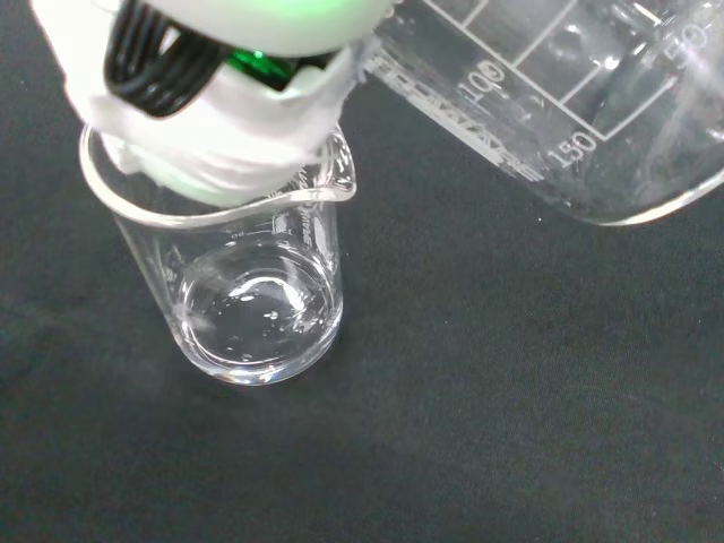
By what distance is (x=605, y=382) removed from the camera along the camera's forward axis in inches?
9.89

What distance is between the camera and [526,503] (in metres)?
0.225

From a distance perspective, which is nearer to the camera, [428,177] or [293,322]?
[293,322]

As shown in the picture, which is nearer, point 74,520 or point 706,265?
point 74,520

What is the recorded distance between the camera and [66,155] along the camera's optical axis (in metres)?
0.317

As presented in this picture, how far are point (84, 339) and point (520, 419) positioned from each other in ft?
0.533

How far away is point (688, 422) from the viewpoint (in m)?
0.243

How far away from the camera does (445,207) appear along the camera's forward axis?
0.986 feet

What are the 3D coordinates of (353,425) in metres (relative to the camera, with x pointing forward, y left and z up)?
(0.240, 0.004, -0.053)

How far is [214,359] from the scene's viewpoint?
237mm

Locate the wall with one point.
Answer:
(543, 101)

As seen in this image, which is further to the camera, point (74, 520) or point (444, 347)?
point (444, 347)

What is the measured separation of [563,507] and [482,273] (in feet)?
0.312

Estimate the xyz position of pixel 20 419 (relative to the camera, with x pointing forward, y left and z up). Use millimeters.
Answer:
(241, 119, -51)

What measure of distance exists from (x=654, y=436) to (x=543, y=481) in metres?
0.043

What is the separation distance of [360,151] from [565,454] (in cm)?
16.2

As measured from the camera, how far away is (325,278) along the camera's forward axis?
0.795ft

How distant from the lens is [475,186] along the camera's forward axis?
309 mm
